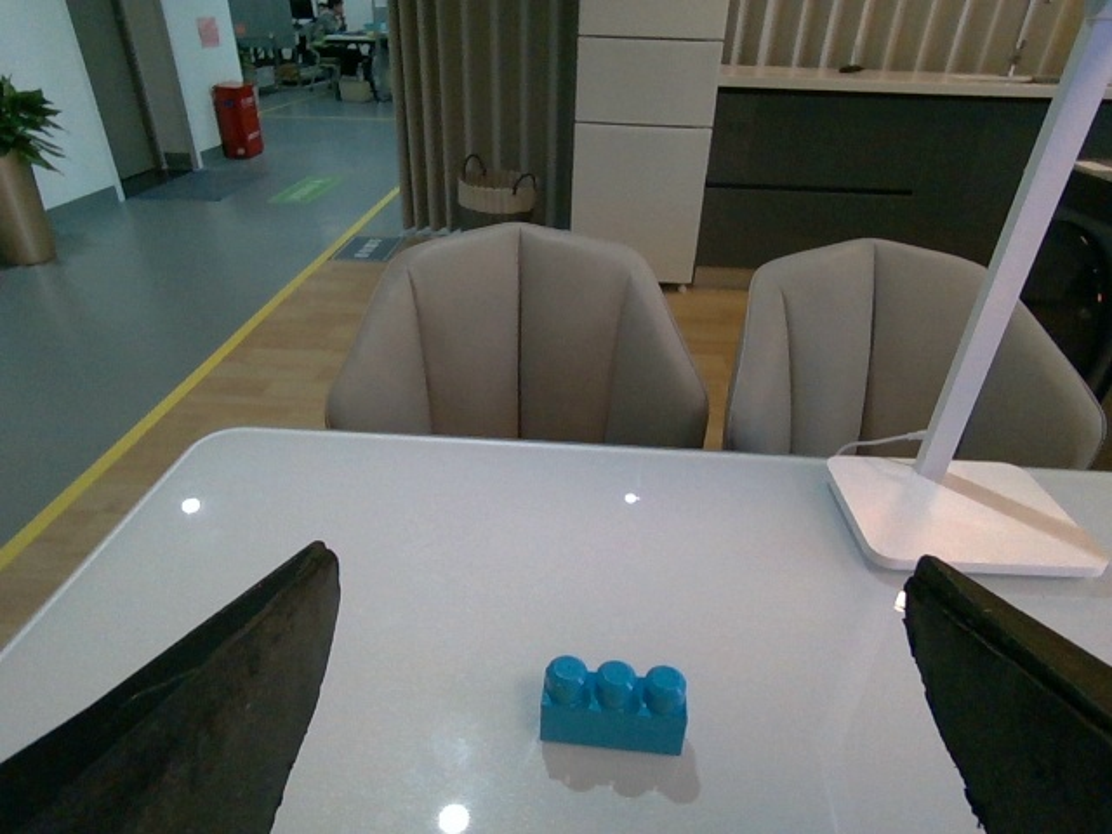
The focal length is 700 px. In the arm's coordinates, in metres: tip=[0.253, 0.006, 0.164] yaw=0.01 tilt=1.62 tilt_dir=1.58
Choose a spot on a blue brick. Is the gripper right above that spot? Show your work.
Blue brick: pixel (612, 704)
Going straight down, the gripper lands: below the image
Offset right in the image ≈ 0.036 m
Offset up in the image ≈ 0.232 m
Image right, in the arm's axes = (cos(yaw), sin(yaw)) = (cos(0.01), sin(0.01)) = (1.000, 0.010)
Image up, in the arm's axes = (-sin(yaw), cos(yaw)) = (-0.010, 1.000)
Move = offset right × image right + offset up × image up = 0.036 × (1.000, 0.010) + 0.232 × (-0.010, 1.000) = (0.034, 0.232) m
Goal = tip + move = (0.253, 0.006) + (0.034, 0.232) = (0.287, 0.238) m
Distance to move = √(0.034² + 0.232²) = 0.234 m
Lined up (within 0.02 m)? 0.234 ≥ 0.02, so no
